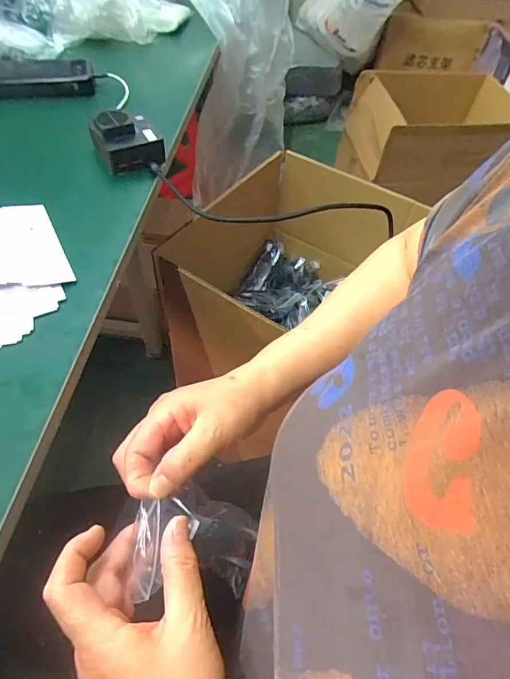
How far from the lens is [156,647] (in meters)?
0.231

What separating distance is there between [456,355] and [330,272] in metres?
0.819

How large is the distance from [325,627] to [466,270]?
15.6 centimetres

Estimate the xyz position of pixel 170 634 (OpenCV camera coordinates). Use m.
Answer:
(-0.048, 0.166, 0.236)

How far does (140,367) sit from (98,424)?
0.194 m

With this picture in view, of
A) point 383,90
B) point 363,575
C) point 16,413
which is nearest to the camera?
point 363,575

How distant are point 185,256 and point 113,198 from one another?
1.372 ft

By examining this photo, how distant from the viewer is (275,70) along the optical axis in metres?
1.042

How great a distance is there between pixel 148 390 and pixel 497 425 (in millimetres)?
1189

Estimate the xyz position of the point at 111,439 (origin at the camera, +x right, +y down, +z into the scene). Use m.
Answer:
(-0.405, 0.284, 1.183)

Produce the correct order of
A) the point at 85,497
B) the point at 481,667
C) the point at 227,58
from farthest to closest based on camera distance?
the point at 85,497 > the point at 227,58 > the point at 481,667

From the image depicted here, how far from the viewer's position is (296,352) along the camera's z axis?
1.170 ft

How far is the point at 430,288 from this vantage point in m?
0.190

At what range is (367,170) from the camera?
5.375 ft

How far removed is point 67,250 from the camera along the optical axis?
0.434 meters

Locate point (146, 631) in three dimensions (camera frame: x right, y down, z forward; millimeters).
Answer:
(-62, 168, 240)

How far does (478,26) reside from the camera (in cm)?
206.5

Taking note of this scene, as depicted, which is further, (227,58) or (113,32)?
(227,58)

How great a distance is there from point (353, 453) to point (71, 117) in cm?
64.2

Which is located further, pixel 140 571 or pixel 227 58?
pixel 227 58

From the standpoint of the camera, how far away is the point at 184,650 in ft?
0.764

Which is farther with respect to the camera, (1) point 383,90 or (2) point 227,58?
(1) point 383,90

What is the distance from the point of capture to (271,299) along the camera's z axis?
854mm
